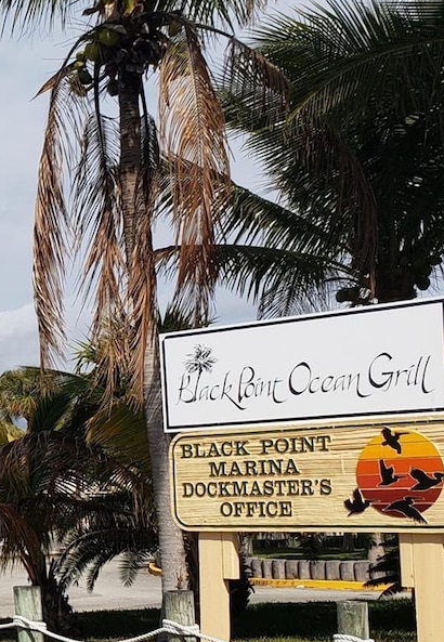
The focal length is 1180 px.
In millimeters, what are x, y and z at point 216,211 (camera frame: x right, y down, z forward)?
(-60, -1105, 11876)

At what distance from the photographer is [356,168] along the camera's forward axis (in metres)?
12.6

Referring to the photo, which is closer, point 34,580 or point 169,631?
point 169,631

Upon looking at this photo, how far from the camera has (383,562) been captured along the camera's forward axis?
49.3 ft

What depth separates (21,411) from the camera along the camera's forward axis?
17.8 meters

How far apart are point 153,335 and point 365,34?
13.0 feet

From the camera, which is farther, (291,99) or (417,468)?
(291,99)

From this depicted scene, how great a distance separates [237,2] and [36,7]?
211cm

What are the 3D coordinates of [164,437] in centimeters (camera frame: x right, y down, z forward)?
(-58, 117, 1184)

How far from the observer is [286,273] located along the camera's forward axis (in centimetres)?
1466

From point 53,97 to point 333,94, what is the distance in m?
2.84

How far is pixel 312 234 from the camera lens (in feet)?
47.5

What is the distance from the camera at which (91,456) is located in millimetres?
13721

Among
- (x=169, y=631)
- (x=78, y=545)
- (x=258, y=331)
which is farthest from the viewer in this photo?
(x=78, y=545)

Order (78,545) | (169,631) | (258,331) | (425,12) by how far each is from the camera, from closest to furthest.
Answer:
(169,631) → (258,331) → (425,12) → (78,545)

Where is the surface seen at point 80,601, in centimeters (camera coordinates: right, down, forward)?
(-279, 552, 2348)

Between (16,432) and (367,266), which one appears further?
(16,432)

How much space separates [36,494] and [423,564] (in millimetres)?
5872

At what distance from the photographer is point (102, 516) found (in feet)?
47.4

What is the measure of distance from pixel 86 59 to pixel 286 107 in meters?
2.09

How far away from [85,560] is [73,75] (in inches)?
240

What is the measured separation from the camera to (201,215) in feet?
36.0

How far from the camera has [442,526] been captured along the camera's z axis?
9.05 m
